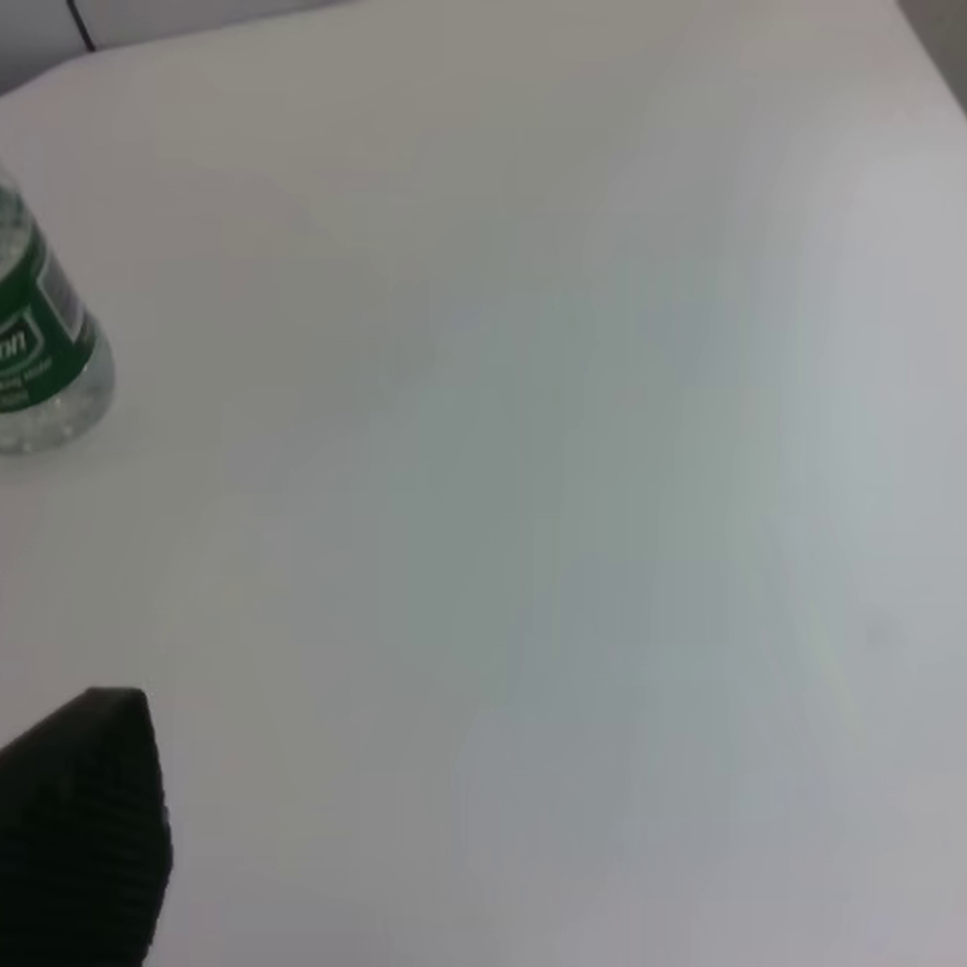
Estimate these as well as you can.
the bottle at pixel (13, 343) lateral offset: Left 209 millimeters
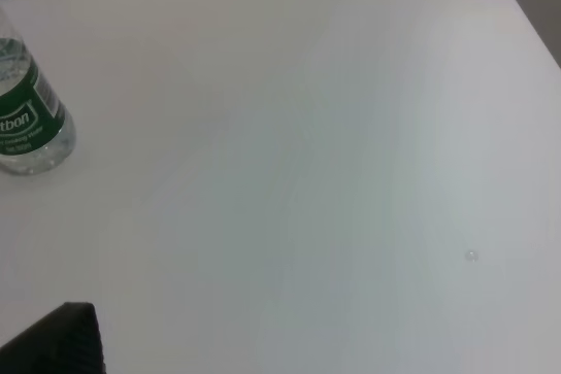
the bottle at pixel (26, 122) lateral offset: Left 208 millimeters
